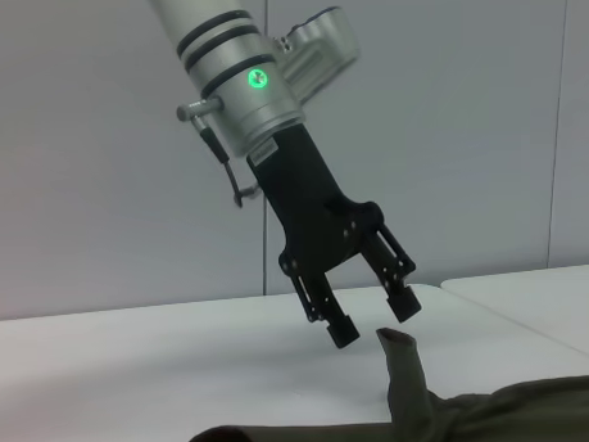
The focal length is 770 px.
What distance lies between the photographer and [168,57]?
793 mm

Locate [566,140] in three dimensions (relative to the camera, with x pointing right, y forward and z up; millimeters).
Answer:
(354, 998, 104)

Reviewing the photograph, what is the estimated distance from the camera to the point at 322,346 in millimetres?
706

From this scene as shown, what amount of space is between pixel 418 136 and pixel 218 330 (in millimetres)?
345

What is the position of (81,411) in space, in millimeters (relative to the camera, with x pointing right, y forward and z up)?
(-151, 570, -135)

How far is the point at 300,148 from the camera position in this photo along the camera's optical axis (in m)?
0.555

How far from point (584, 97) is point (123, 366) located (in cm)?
67.9

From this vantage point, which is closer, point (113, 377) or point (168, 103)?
point (113, 377)

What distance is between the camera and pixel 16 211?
76.2 centimetres

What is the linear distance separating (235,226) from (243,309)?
3.59 inches

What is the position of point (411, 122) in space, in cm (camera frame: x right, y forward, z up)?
(13.8, 90.9, 11.6)

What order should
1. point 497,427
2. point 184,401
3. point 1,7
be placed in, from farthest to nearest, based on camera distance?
point 1,7 > point 184,401 > point 497,427

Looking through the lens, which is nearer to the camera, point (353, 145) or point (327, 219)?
point (327, 219)

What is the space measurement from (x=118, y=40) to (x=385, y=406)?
0.440 metres

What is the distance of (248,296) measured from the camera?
2.839 ft

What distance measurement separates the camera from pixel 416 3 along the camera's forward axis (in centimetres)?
88.2

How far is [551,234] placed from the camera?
1.017m

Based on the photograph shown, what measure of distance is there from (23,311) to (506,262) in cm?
58.0

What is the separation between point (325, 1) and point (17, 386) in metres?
0.495

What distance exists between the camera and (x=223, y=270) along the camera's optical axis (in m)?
0.852

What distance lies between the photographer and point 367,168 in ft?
2.949

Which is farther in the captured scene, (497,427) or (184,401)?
(184,401)

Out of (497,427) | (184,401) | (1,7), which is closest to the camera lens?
(497,427)
